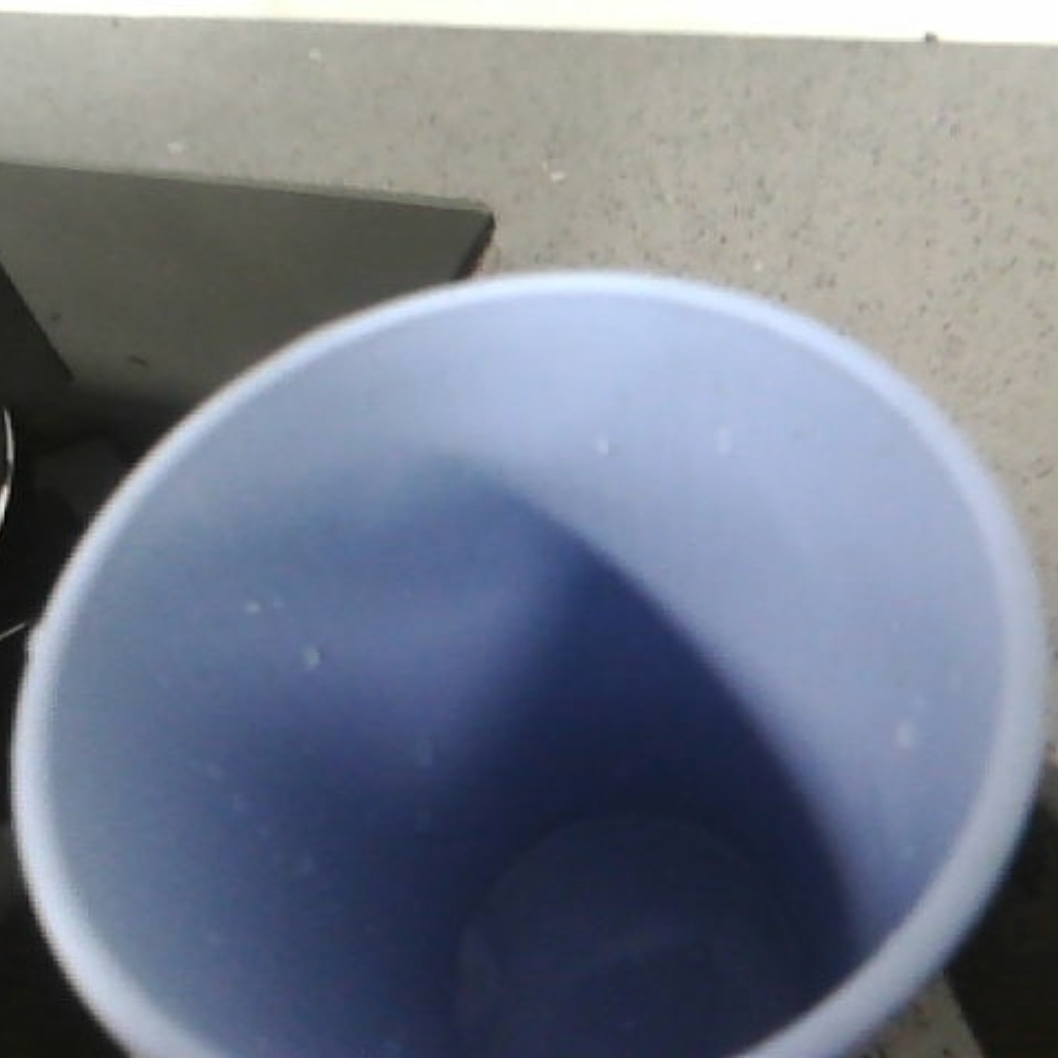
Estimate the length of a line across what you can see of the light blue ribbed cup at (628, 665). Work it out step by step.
Real size ≈ 8.1 cm
Edge pixels: (29, 665), (1045, 665)
Size in pixels = 1045 - 29 = 1016 px
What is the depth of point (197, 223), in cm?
31.3
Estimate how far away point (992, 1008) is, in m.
0.096
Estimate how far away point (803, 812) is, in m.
0.138
